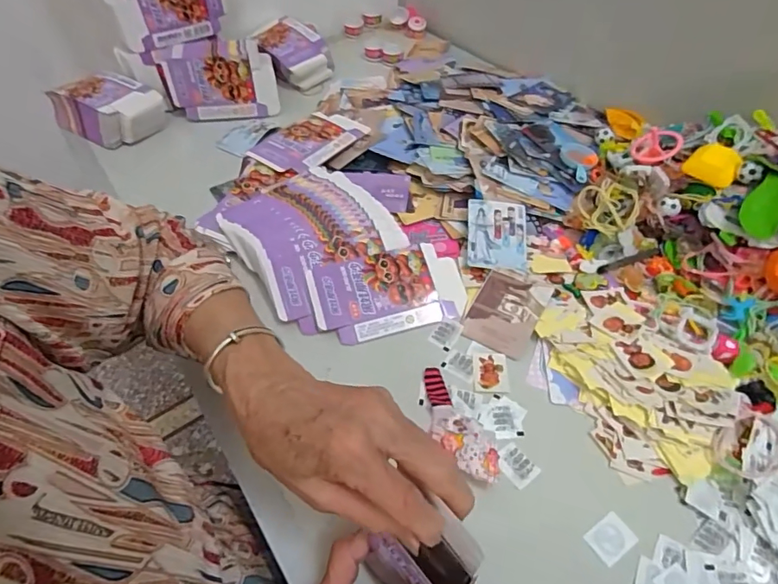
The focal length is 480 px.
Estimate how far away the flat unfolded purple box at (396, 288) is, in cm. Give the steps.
Endpoints: (312, 308), (461, 279)
Real size ≈ 14.9 cm
Size in the image = √((461 − 312)² + (308 − 279)²) = 152 px
Distance from the camera = focal length × real size ÷ size in the image = 480 × 14.9 ÷ 152 = 47.1 cm
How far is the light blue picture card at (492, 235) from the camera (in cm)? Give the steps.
Endpoints: (496, 200), (496, 269)
Real size ≈ 7.2 cm
Size in the image = 269 − 200 = 69 px
Distance from the camera = focal length × real size ÷ size in the image = 480 × 7.2 ÷ 69 = 50.1 cm
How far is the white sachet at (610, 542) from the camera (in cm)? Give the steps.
Endpoints: (596, 523), (624, 554)
Real size ≈ 3.0 cm
Size in the image = √((624 − 596)² + (554 − 523)²) = 42 px
Distance from the camera = focal length × real size ÷ size in the image = 480 × 3.0 ÷ 42 = 34.3 cm
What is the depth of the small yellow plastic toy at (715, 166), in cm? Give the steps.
Endpoints: (689, 156), (736, 177)
Real size ≈ 5.2 cm
Size in the image = √((736 − 689)² + (177 − 156)²) = 51 px
Distance from the camera = focal length × real size ÷ size in the image = 480 × 5.2 ÷ 51 = 48.9 cm
